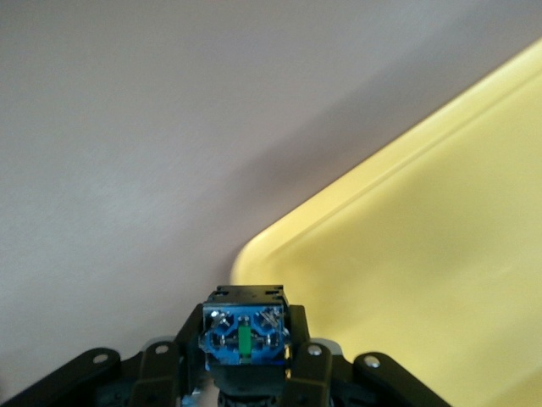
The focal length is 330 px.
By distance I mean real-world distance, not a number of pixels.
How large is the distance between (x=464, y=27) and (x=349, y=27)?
0.259ft

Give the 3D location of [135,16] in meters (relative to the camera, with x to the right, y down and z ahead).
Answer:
(-0.092, -0.125, 0.215)

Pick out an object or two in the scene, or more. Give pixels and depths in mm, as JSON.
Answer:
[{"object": "black-blue switch", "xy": [244, 335], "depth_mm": 123}]

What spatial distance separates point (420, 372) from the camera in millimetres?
247

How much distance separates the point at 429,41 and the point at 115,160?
0.756 ft

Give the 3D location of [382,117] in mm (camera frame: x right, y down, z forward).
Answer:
(76, -60, 226)

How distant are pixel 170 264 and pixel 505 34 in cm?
28.1

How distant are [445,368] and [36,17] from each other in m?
0.381

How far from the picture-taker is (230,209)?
0.231m

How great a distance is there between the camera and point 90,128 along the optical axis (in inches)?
8.75

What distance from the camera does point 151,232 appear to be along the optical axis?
0.759 feet

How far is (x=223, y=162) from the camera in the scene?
227 millimetres

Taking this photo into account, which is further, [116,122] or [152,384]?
[116,122]

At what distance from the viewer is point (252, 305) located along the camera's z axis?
4.99 inches

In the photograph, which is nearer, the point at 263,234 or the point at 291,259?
the point at 263,234

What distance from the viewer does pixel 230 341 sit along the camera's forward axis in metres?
0.125

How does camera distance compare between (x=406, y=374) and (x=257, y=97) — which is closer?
(x=406, y=374)

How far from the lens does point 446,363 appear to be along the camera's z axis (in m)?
0.247
